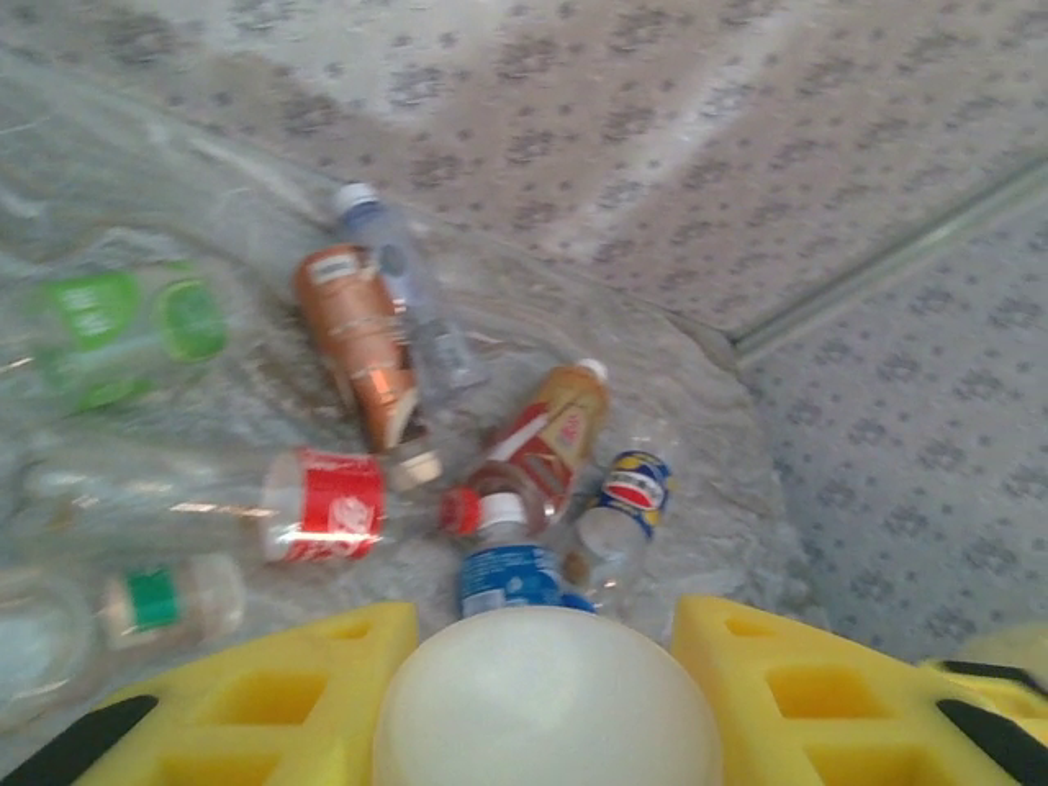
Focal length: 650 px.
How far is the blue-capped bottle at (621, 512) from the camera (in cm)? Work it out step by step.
Real span ≈ 5.7 cm
Endpoints: (592, 501), (659, 526)
Span in pixels = √((659 − 592)² + (526 − 501)²) = 72 px
Depth = focal length × real span ÷ span in pixels = 650 × 5.7 ÷ 72 = 51.5 cm
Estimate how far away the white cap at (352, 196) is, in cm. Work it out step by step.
Real span ≈ 3.2 cm
Endpoints: (333, 205), (372, 188)
Span in pixels = √((372 − 333)² + (205 − 188)²) = 43 px
Depth = focal length × real span ÷ span in pixels = 650 × 3.2 ÷ 43 = 48.4 cm
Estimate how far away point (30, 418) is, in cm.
31.8
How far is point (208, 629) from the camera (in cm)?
29.1
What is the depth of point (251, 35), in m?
0.43
